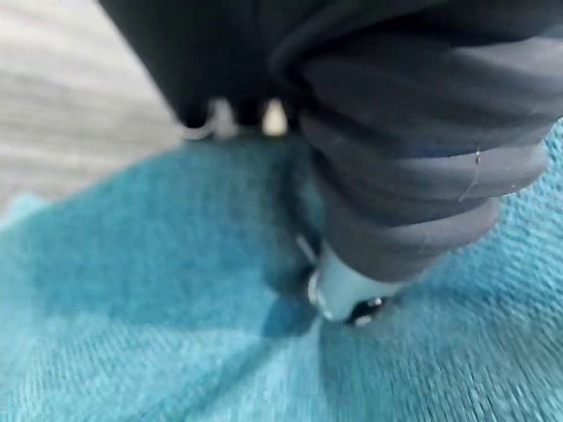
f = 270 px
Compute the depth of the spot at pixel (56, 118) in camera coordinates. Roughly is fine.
0.34 m
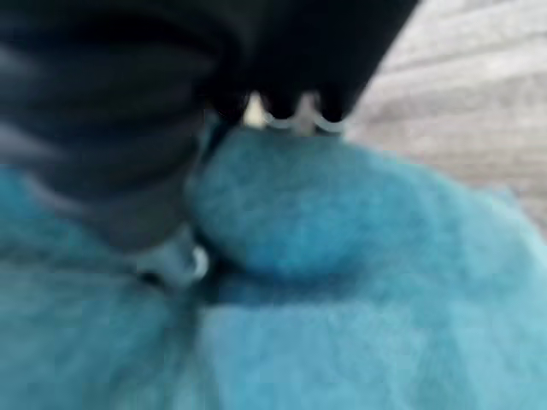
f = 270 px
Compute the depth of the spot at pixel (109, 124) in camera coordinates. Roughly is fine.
0.05 m
